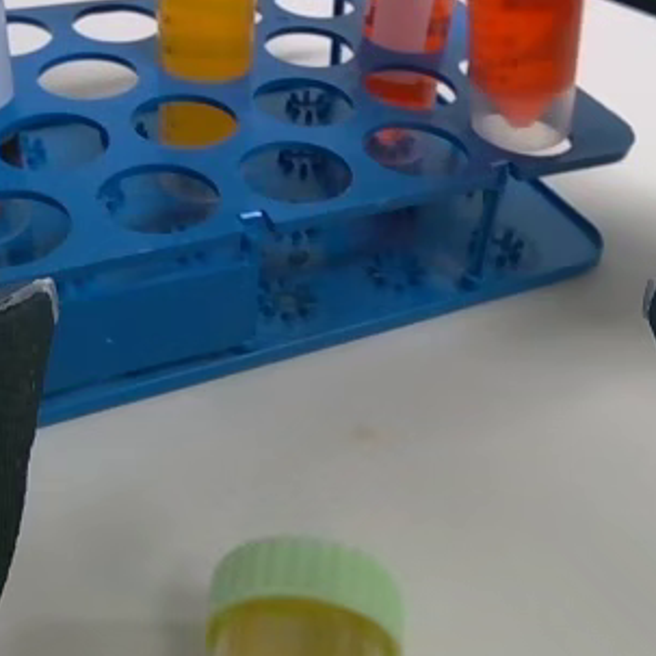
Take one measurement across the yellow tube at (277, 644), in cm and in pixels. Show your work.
Actual size ≈ 3.3 cm
Endpoints: (206, 644), (399, 644)
Apparent size = 399 - 206 = 193 px
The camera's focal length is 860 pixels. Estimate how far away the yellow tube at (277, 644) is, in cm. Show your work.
Depth = focal length · actual size / apparent size = 860 · 3.3 / 193 = 14.7 cm
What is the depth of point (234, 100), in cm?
24.1
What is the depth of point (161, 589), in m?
0.166
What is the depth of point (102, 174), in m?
0.207
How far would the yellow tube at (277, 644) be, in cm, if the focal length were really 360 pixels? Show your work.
Depth = focal length · actual size / apparent size = 360 · 3.3 / 193 = 6.2 cm
